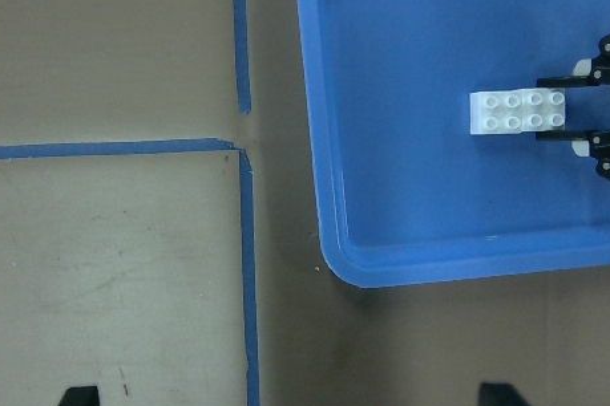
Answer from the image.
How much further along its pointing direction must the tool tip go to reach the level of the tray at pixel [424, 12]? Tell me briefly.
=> 337 mm ahead.
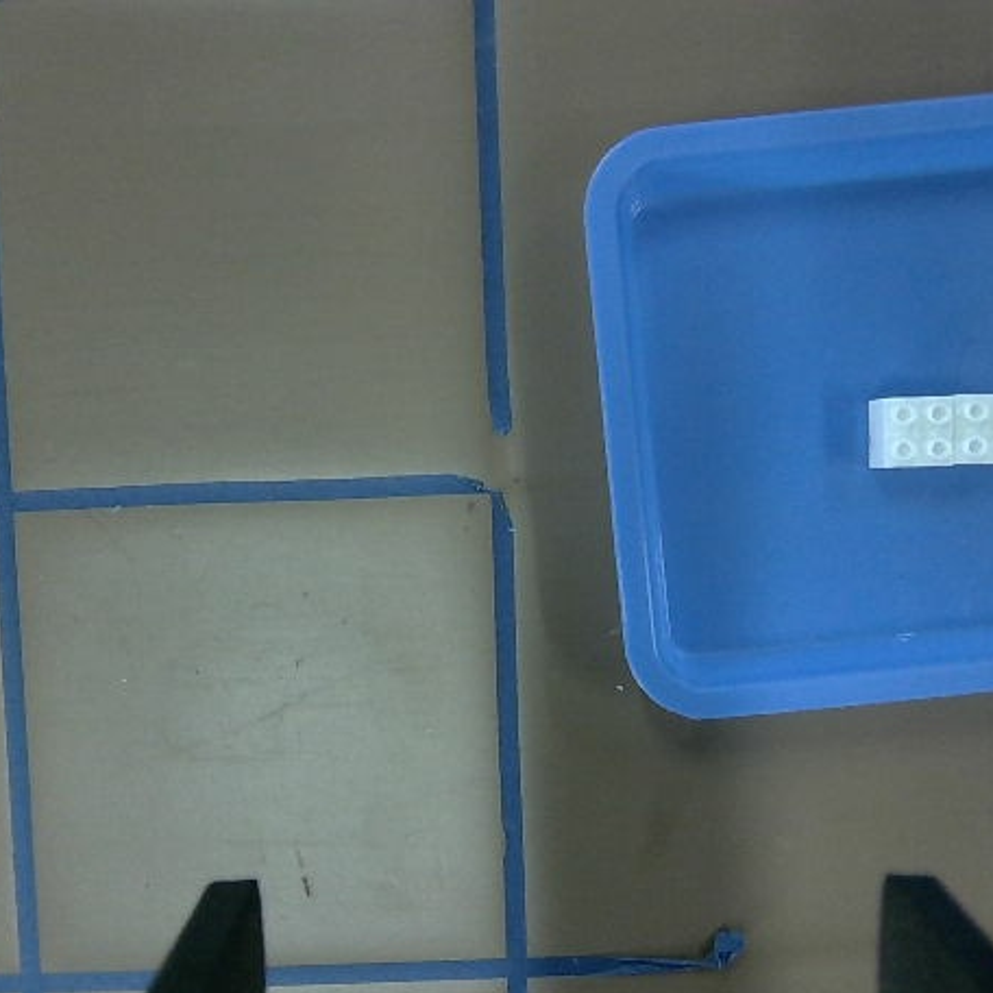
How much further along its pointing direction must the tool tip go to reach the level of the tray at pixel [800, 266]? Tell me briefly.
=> 338 mm ahead.
